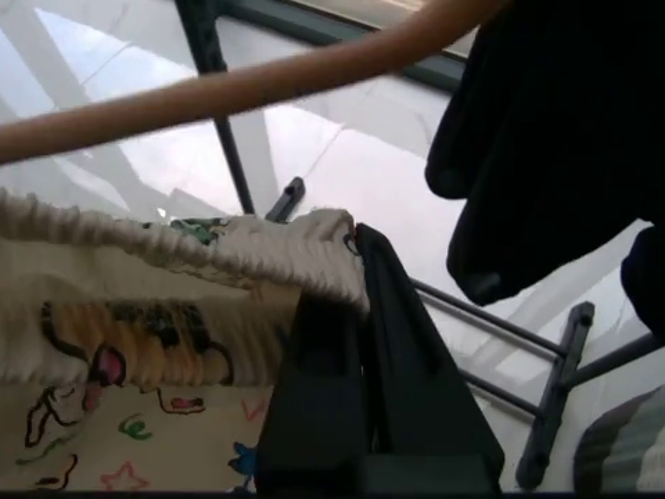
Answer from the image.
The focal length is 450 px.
**depth of pixel <369, 126> relative to pixel <546, 401>, how much more**
The depth of pixel <369, 126> exceeds that of pixel <546, 401> by 0.37 m.

**I'm wondering how far pixel <214, 157> is from pixel <369, 126>.**
The distance separating pixel <369, 126> and pixel <214, 157> is roughly 0.44 m.

**Work out how far pixel <261, 121> is from pixel <463, 50>.**
distance from pixel <261, 121> to pixel <463, 50> is roughly 0.61 m

**Along the viewing direction, how far away is pixel <619, 380>?**
The distance between the lens and pixel <619, 380> is 0.94 m.

**I want to know how far pixel <68, 25> is from the camera.**
Along the camera's viewing axis, pixel <68, 25> is 1.48 m out.

**Judge whether pixel <463, 50> lies more than 3 m away from the camera. Reply YES or NO.**
NO.

**Estimate depth: pixel <261, 121>.**
The z-distance from the camera to pixel <261, 121> is 1.29 m.

